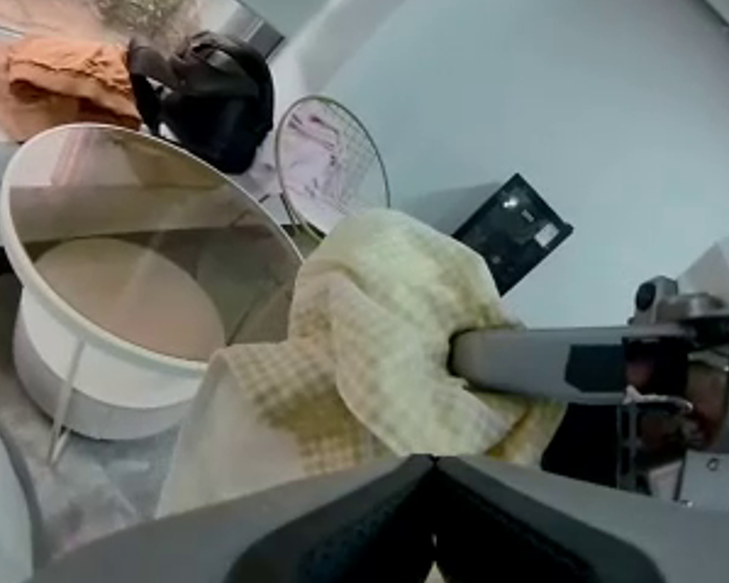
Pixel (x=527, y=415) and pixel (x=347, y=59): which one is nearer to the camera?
Pixel (x=527, y=415).
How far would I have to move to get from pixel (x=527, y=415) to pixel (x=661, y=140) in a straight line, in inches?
Approximately 92.1 inches.
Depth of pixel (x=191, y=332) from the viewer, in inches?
Approximately 33.2 inches.
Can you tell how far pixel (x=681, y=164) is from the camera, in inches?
Approximately 61.7 inches.
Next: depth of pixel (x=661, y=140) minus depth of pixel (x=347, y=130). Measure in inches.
Approximately 11.6 inches.
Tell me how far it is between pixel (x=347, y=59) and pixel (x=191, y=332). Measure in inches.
Approximately 36.8 inches.
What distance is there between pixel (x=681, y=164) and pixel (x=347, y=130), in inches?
Approximately 74.4 inches.
